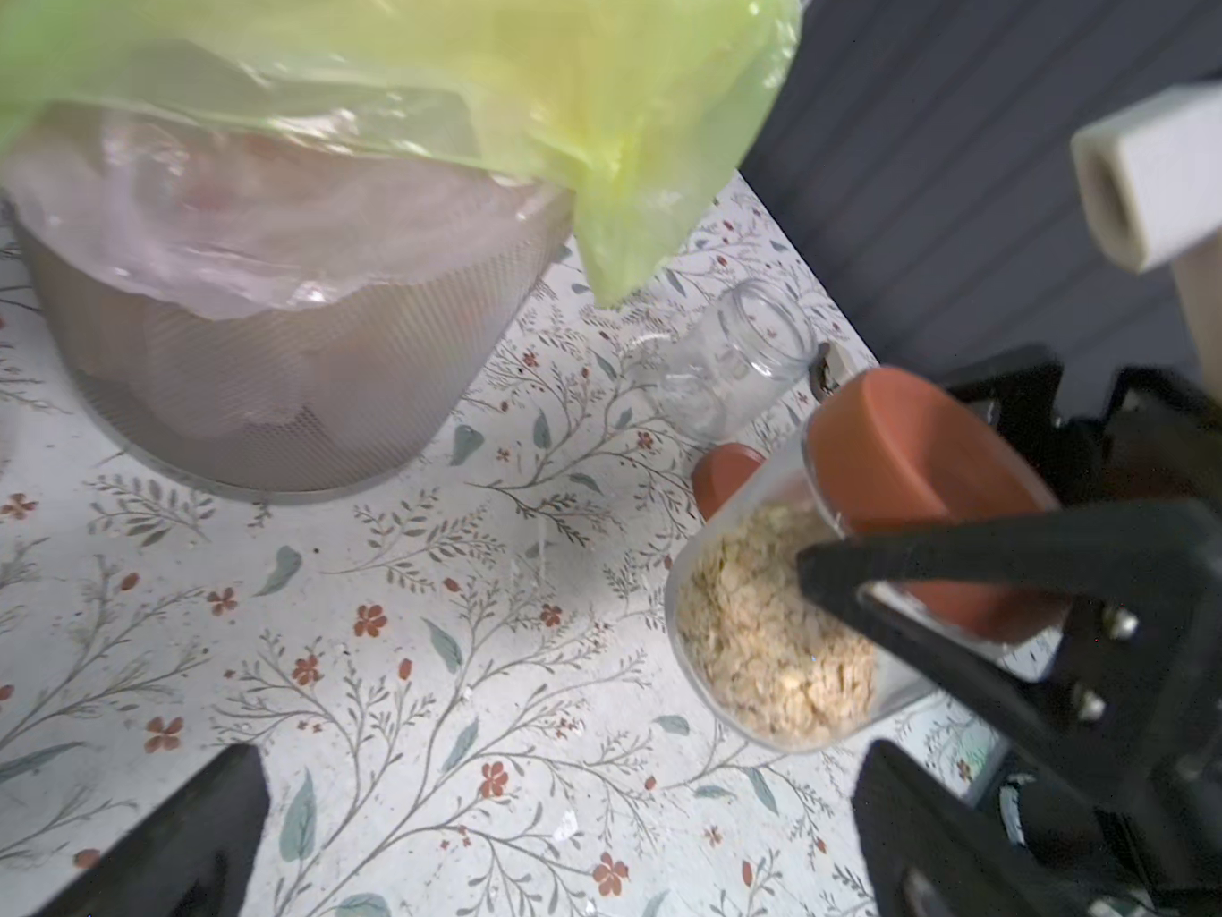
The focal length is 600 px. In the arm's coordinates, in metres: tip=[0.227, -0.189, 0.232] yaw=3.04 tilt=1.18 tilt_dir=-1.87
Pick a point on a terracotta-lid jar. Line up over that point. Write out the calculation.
Terracotta-lid jar: at (768, 626)
Spot straight below the gripper: (331, 872)
Gap right in the image ≈ 0.089 m
Gap up in the image ≈ 0.050 m
Image right, in the arm's axes = (cos(yaw), sin(yaw)) = (cos(3.04), sin(3.04)) = (-0.995, 0.101)
Image up, in the arm's axes = (-sin(yaw), cos(yaw)) = (-0.101, -0.995)
Move = gap right × image right + gap up × image up = 0.089 × (-0.995, 0.101) + 0.050 × (-0.101, -0.995) = (-0.094, -0.041) m
New position = tip + move = (0.227, -0.189) + (-0.094, -0.041) = (0.133, -0.230) m
Length of the move = √((-0.094)² + (-0.041)²) = 0.103 m
Lined up already (within 0.02 m)? 0.103 ≥ 0.02, so no
